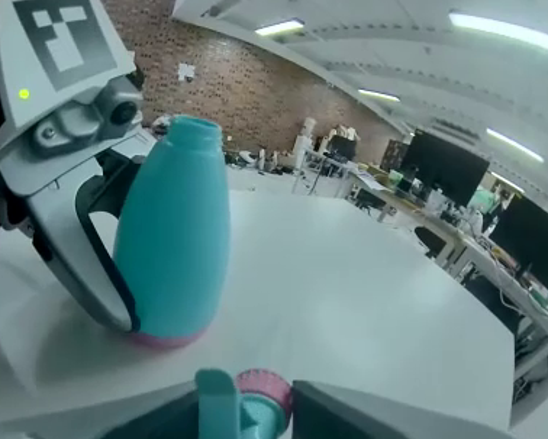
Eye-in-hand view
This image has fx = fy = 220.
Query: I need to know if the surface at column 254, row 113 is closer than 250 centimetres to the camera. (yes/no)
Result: no
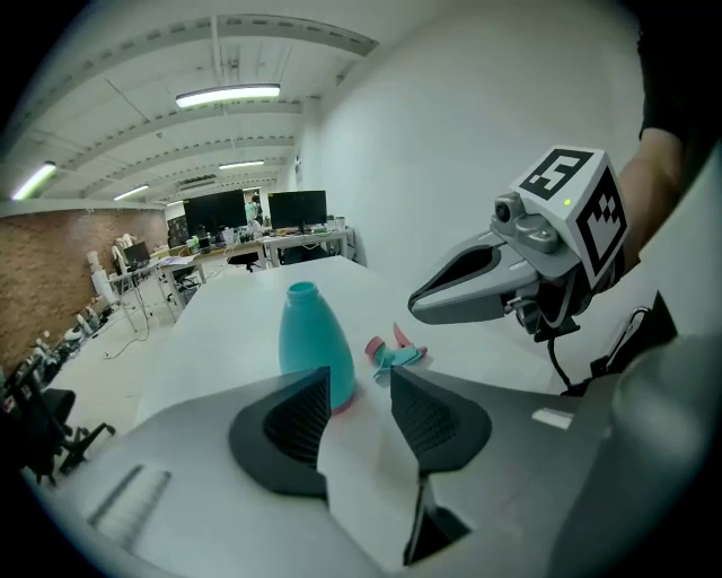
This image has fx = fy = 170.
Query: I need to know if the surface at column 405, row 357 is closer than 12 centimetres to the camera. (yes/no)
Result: no
